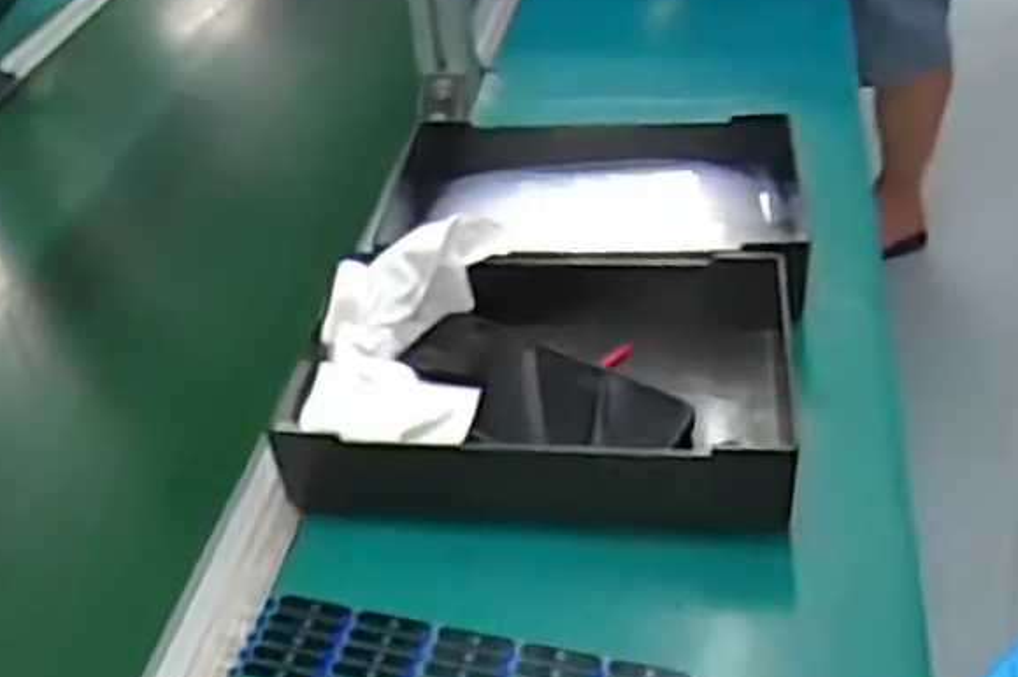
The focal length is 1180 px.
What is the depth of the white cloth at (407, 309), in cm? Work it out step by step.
Edges: (454, 214), (454, 446)
Real span ~ 12.6 cm
Apparent span = 446 - 214 = 232 px
Distance = focal length * real span / apparent span = 1180 * 12.6 / 232 = 64.1 cm
